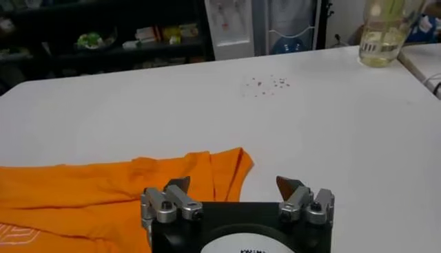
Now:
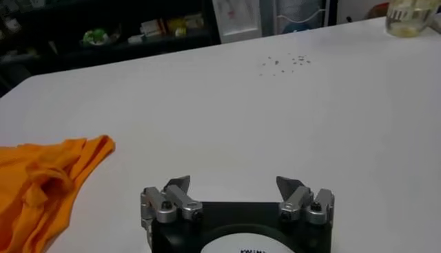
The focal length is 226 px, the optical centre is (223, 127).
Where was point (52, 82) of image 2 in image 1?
[45, 89]
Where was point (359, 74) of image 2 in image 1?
[331, 100]
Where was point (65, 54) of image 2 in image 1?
[59, 56]
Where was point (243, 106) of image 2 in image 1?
[225, 126]
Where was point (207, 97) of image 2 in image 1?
[193, 115]
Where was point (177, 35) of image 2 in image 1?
[171, 43]
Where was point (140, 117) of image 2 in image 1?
[129, 130]
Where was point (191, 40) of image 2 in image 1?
[185, 49]
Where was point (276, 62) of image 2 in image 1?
[259, 84]
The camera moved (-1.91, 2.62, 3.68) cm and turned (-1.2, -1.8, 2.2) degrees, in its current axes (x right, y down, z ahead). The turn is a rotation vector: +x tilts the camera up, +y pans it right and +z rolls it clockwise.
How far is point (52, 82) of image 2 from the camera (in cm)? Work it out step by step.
Match in image 1: (45, 89)
Lens distortion: small
Without the rotation = (45, 89) rotated by (1.2, 1.8, -2.2) degrees = (54, 92)
Parallax in y = 92 − 82 = 10 px
Pixels from centre = 92 − 127 = -35 px
Depth = (focal length × move down − pixels from centre × move ahead) / parallax = (226 × 2.62 − (-35) × 3.68) / 10 = (592.12 − (-128.8)) / 10 = 720.92 / 10 = 72.1 cm
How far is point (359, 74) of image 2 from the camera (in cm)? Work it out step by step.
Match in image 1: (331, 100)
Lens distortion: small
Without the rotation = (331, 100) rotated by (1.2, 1.8, -2.2) degrees = (339, 90)
Parallax in x = 339 − 359 = -20 px
Pixels from centre = 339 − 223 = 116 px
Depth = (focal length × move right − pixels from centre × move ahead) / parallax = (226 × (-1.91) − 116 × 3.68) / (-20) = (-431.66 − 426.88) / (-20) = -858.54 / (-20) = 42.9 cm
